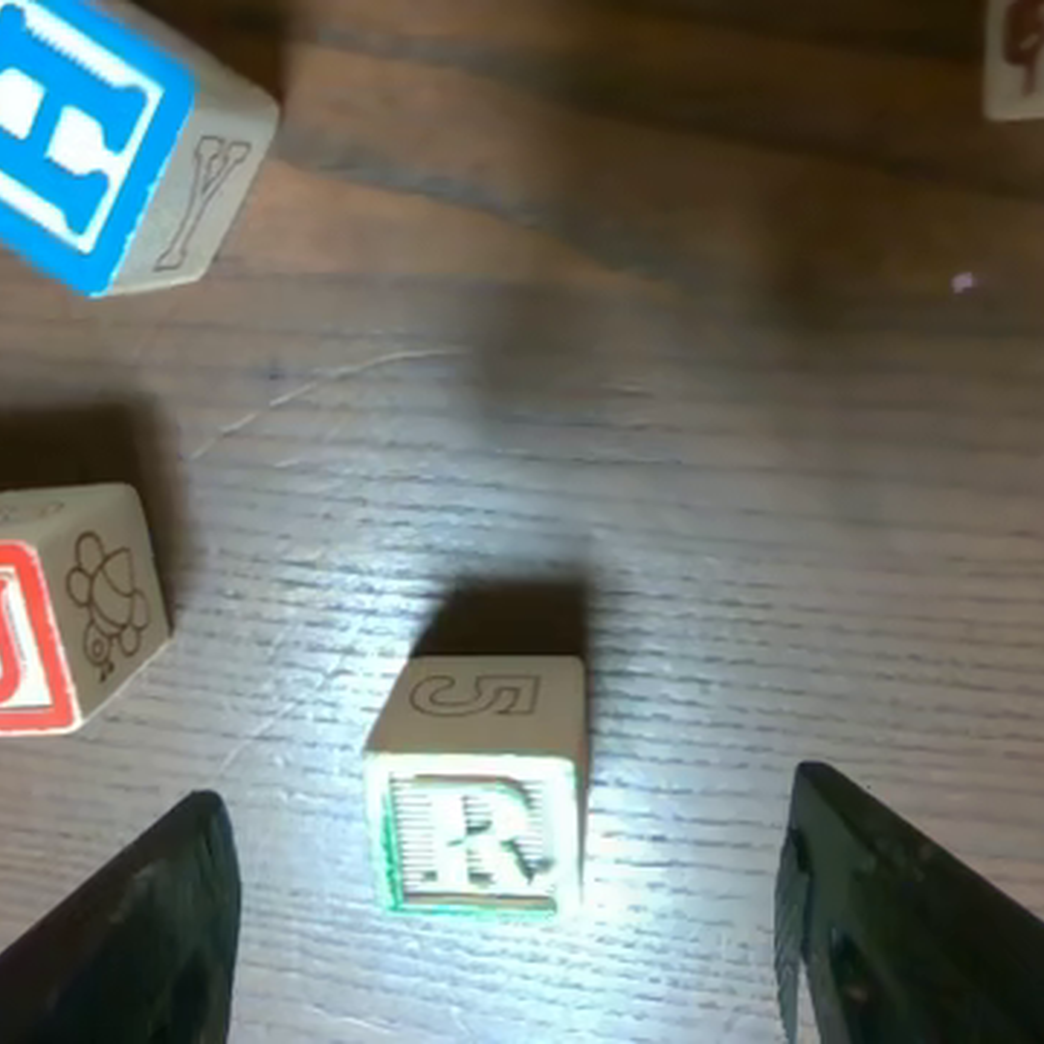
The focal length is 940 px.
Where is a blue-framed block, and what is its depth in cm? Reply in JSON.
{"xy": [111, 85], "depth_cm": 10.9}
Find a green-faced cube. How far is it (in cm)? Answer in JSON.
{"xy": [479, 729], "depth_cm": 13.6}
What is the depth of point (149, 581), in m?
0.158
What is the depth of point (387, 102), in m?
0.134
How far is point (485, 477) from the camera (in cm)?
14.9
